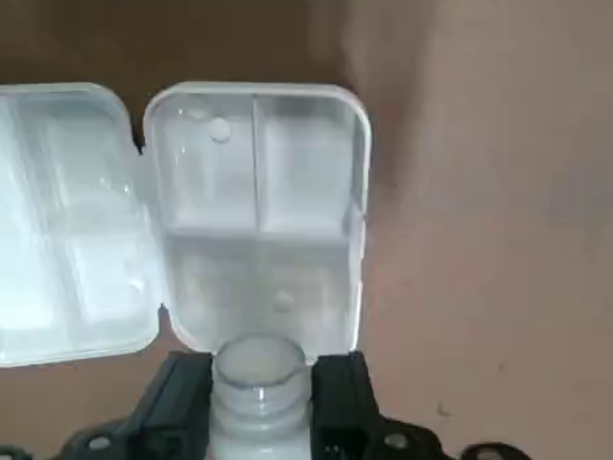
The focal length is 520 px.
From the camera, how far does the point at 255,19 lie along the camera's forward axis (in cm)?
16.6

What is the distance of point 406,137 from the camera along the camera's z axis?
18.7cm

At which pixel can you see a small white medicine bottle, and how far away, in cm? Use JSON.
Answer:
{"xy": [261, 430], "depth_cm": 12.1}

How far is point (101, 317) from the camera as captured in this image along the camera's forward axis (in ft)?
0.670

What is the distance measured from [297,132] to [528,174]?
0.305ft

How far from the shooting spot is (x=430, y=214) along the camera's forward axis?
0.667ft

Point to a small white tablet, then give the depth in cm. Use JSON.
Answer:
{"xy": [217, 130], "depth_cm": 17.0}

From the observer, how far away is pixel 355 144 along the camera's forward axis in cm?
16.2

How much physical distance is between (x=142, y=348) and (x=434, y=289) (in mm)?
133

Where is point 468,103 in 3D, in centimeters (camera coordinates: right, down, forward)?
(5.7, -4.5, 18.1)

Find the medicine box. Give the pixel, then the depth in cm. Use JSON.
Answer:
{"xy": [257, 212], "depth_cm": 18.2}

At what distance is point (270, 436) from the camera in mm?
122

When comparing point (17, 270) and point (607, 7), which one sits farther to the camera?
point (17, 270)

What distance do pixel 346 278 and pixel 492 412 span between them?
132 mm

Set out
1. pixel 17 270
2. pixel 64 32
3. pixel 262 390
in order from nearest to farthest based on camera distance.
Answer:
pixel 262 390
pixel 64 32
pixel 17 270

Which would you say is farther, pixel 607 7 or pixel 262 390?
pixel 607 7

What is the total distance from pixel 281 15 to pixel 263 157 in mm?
47

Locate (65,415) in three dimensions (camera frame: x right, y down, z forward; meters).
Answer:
(-0.119, 0.092, 0.254)

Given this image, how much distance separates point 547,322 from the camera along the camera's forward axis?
0.760 ft

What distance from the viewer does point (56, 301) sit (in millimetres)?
199
